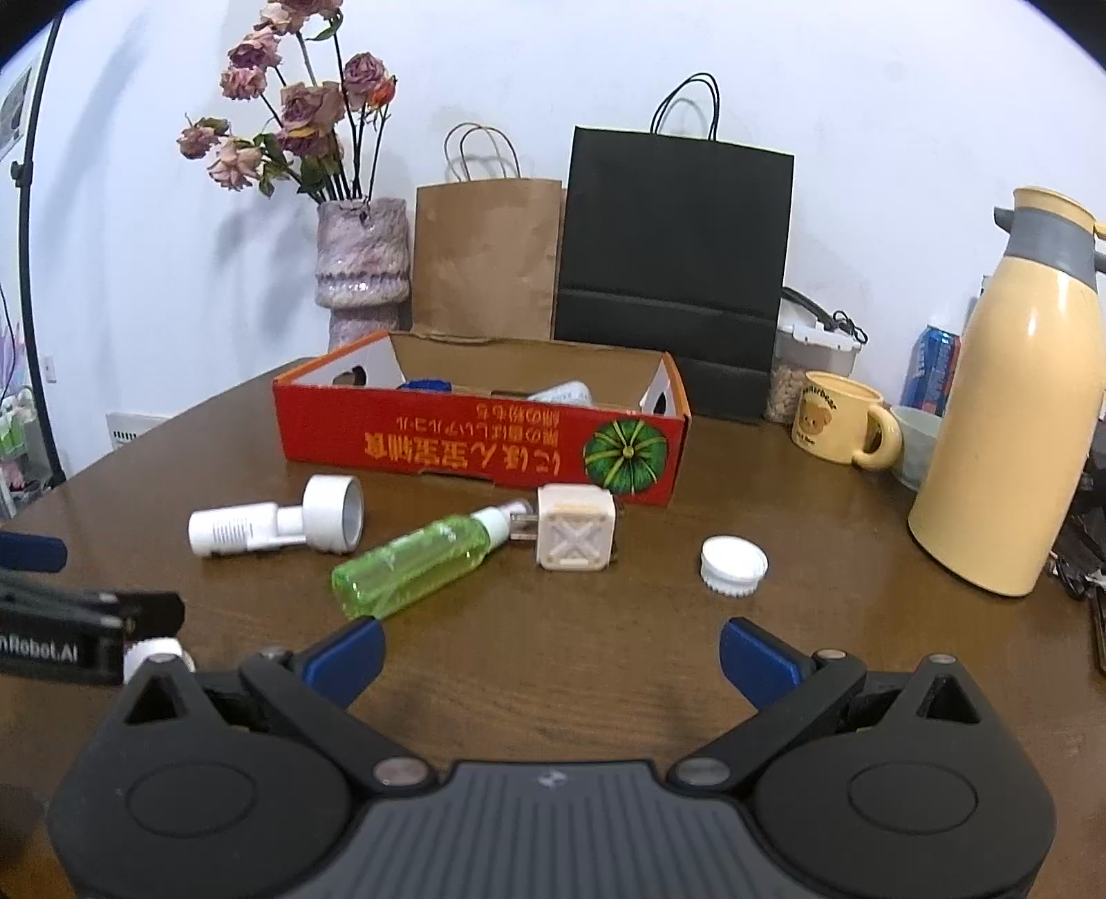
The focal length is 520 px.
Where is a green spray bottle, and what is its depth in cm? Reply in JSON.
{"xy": [422, 564], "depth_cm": 25.4}
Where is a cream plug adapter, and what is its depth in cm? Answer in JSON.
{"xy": [576, 536], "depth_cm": 29.1}
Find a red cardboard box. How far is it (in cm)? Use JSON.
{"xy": [477, 443], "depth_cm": 37.2}
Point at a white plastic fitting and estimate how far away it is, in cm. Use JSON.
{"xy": [277, 526], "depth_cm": 28.1}
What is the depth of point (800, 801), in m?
0.047
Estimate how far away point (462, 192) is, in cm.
58.0
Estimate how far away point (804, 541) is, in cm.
34.9
